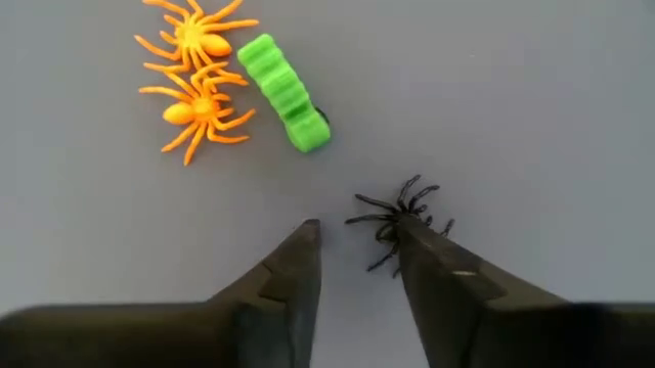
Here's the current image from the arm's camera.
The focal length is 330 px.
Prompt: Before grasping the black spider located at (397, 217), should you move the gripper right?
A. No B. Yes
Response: B

